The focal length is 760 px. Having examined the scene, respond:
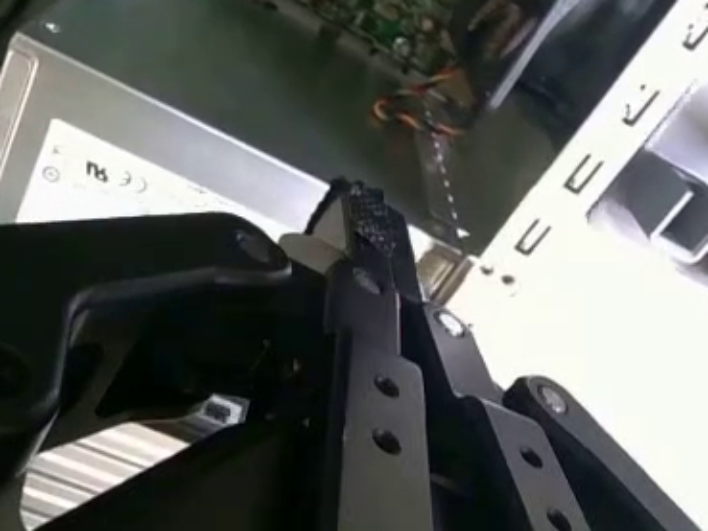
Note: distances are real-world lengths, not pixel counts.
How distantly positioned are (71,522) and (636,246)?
1.265 ft

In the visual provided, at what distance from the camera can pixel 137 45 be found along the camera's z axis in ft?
0.746

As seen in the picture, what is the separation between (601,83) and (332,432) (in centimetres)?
14.6

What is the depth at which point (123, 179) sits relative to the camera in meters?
0.217

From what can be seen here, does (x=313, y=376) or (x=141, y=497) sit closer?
(x=141, y=497)

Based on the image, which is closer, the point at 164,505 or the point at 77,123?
the point at 164,505

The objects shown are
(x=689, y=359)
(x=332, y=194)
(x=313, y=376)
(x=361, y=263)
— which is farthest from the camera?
(x=689, y=359)

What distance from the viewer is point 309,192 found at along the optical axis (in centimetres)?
22.0

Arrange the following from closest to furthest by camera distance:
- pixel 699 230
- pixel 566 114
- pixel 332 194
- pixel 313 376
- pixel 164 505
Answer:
pixel 164 505 < pixel 313 376 < pixel 332 194 < pixel 566 114 < pixel 699 230

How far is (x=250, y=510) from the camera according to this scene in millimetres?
75

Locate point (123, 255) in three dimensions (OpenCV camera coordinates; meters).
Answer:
(-0.029, -0.001, 0.094)

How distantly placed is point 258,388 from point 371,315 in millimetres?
20

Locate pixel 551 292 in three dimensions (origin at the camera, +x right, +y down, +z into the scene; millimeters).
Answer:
(110, 15, 425)

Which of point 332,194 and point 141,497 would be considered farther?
point 332,194

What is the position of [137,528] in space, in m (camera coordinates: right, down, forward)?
(-0.019, 0.023, 0.067)

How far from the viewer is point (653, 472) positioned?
0.505 metres

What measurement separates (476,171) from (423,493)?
0.623ft

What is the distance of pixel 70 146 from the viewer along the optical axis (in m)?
0.212

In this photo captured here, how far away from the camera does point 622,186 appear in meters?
0.387

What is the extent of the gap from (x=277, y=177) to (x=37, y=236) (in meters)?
0.130

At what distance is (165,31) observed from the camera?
0.814 feet

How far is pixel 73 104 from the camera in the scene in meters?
0.205

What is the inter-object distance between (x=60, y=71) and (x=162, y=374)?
12.9cm
